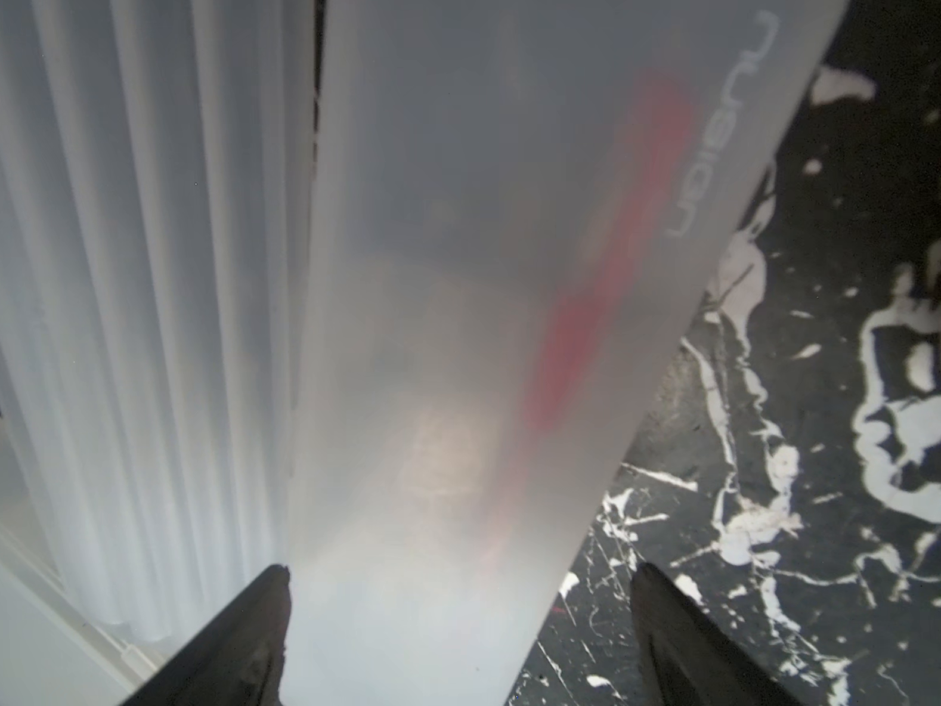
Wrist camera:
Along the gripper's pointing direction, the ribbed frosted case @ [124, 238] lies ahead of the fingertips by 3.7 cm.
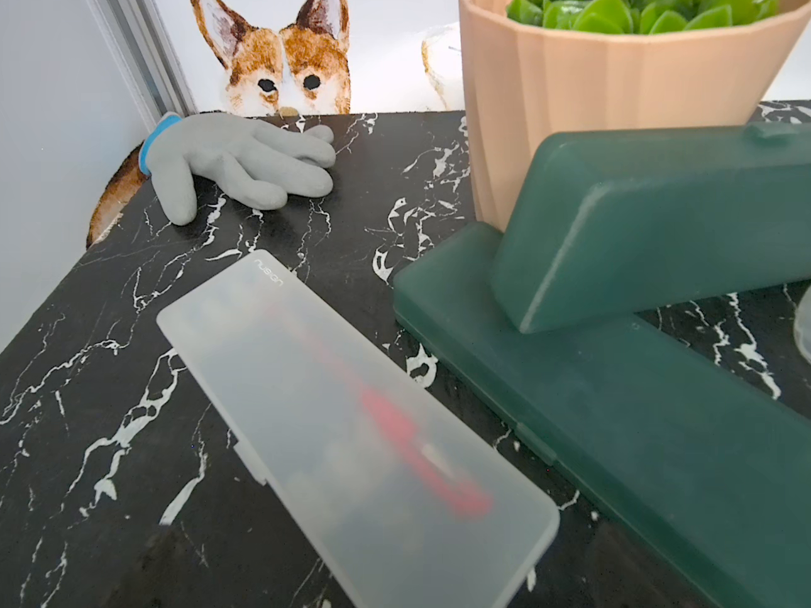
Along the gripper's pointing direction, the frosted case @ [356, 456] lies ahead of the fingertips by 5.9 cm.
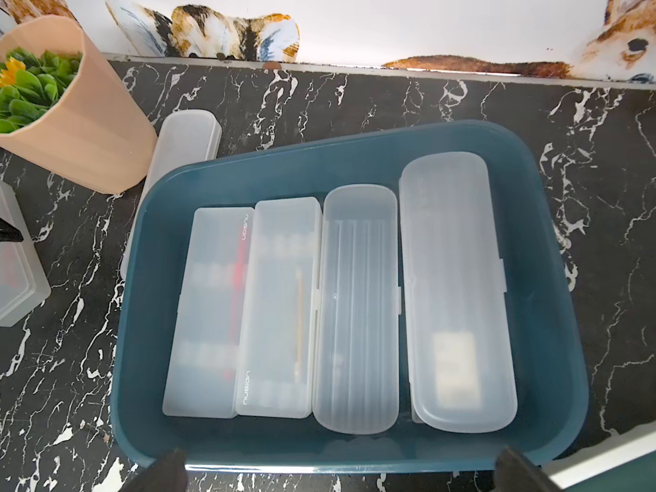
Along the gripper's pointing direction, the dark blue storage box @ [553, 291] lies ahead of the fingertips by 13.4 cm.
